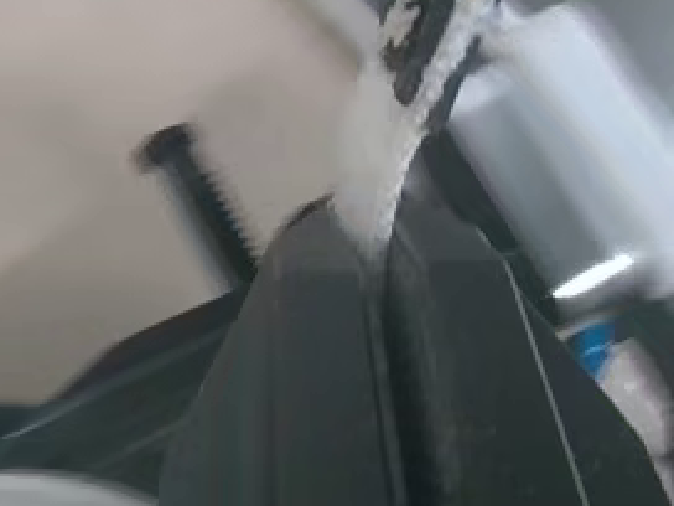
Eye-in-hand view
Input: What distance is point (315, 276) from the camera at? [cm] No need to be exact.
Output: 7
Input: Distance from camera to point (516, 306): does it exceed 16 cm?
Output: no
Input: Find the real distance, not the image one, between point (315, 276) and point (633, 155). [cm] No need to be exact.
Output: 8
